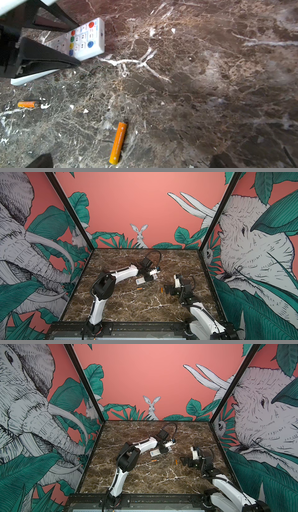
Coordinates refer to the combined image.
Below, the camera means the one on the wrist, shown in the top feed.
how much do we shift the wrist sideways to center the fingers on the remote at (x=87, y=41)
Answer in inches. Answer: Maybe 2.1 in left.
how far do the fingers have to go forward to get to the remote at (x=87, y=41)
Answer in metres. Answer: It's 0.144 m.
